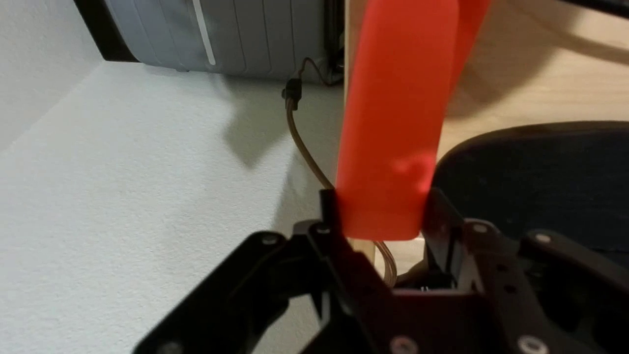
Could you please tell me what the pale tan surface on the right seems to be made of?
It seems to be made of wood.
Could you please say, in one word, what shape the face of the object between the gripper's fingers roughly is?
Rectangular
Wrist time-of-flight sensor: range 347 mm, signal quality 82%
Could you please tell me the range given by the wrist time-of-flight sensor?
The wrist time-of-flight sensor gives a range of 347 mm.
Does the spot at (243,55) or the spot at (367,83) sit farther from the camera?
The spot at (243,55).
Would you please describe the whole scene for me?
A black gripper is holding a bright orange-red object in the middle of the view. Behind it are a white surface on the left and a light wooden surface on the right, with a thin brown cable running between them. There is also a grey ridged object at the top and a dark, rounded object on the right.
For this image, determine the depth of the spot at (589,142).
7.3 inches.
